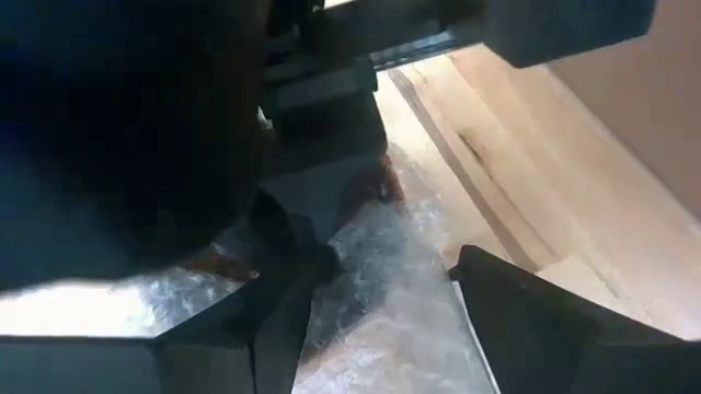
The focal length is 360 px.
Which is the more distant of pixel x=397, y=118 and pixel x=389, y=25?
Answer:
Of pixel x=397, y=118 and pixel x=389, y=25, the more remote from the camera is pixel x=397, y=118.
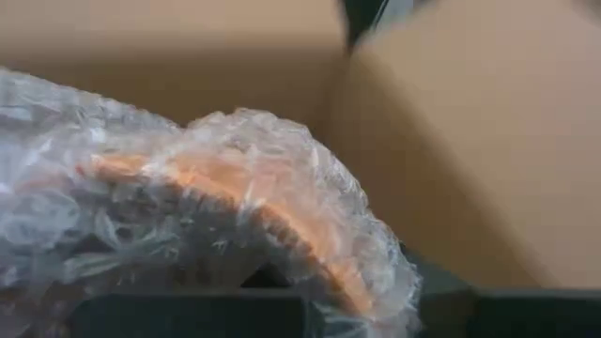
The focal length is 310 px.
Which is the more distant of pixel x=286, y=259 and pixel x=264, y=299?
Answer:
Of pixel x=286, y=259 and pixel x=264, y=299, the more remote from the camera is pixel x=286, y=259.
